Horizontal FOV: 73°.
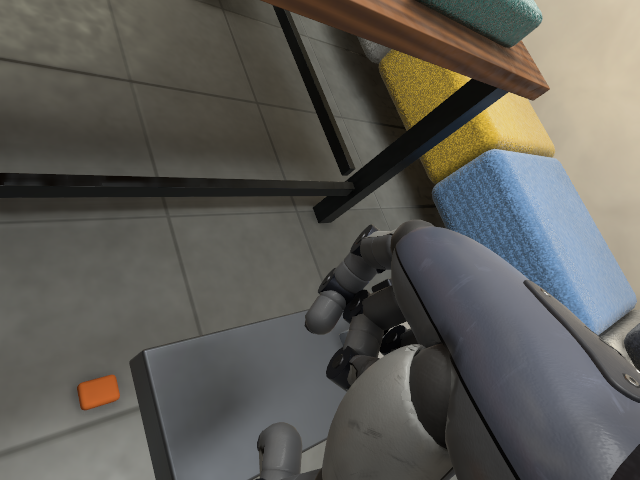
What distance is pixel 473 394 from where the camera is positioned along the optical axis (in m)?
0.08

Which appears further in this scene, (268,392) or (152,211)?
(152,211)

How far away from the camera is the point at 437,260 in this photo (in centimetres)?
11.5

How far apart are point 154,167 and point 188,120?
0.847 ft

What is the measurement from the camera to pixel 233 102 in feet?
5.53

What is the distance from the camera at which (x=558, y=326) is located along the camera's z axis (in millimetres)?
90

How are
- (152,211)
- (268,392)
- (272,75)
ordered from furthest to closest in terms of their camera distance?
1. (272,75)
2. (152,211)
3. (268,392)

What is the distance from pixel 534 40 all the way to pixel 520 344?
2.91 metres

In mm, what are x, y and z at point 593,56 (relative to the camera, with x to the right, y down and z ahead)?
(1429, -959, 2274)

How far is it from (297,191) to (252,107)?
1.856 feet

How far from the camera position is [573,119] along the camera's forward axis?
2.36 meters

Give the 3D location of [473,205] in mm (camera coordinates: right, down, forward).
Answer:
(616, -139, 1748)

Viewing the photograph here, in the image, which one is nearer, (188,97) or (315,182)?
(315,182)

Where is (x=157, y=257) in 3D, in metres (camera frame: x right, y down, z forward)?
(-0.455, 0.049, 1.218)

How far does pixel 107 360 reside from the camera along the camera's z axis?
40.53 inches

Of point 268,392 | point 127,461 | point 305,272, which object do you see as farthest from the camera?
point 305,272

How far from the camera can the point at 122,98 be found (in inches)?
54.25

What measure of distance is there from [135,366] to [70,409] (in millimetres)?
894

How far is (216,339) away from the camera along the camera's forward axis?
247mm

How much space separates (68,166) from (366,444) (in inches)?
51.30

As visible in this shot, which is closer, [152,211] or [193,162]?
[152,211]

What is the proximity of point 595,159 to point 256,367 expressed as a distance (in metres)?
2.58

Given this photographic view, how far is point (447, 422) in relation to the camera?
0.284ft
